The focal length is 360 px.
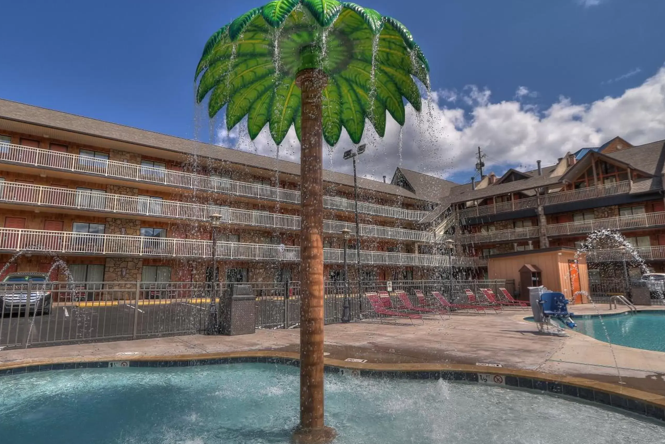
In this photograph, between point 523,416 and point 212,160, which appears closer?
point 523,416

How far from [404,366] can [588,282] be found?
25.5 metres

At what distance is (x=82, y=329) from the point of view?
10.7 m

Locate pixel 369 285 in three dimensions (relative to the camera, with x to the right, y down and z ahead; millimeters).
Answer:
(1647, 2873, 16582)

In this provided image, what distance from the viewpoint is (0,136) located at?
20968mm

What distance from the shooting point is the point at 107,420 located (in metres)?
4.08

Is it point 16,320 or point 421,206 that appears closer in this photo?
point 16,320

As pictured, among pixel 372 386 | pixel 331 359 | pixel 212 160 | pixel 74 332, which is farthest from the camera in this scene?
pixel 212 160

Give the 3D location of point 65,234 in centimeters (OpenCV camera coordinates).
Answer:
(-1590, 71, 2061)

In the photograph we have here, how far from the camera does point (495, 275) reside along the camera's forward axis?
2458 cm

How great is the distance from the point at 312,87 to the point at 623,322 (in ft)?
57.1

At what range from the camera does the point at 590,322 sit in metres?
14.8

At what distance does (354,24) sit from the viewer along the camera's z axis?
3.32m

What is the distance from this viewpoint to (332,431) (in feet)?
11.3

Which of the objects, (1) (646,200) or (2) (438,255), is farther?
(2) (438,255)

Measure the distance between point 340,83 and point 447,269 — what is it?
34.7m

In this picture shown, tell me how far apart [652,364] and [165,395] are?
7752 millimetres

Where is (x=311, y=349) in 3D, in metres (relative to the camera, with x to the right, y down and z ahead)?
(-0.19, 1.15, 3.25)

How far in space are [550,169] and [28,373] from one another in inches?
1779

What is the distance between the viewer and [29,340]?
775 cm

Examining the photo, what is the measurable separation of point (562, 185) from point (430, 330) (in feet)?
101

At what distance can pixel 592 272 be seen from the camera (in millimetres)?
31736

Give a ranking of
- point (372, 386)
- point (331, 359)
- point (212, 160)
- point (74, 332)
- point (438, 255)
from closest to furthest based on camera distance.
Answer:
point (372, 386)
point (331, 359)
point (74, 332)
point (212, 160)
point (438, 255)
